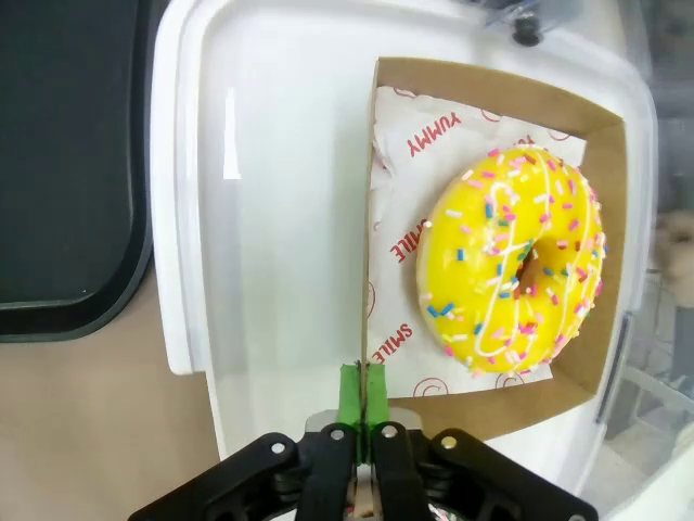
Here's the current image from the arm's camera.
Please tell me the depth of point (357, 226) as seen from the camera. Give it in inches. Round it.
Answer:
7
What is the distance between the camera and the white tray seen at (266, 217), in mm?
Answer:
170
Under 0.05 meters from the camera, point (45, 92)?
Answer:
No.
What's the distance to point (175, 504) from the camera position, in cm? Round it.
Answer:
7
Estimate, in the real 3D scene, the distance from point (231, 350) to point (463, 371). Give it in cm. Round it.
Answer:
11
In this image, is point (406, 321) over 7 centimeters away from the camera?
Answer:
Yes.
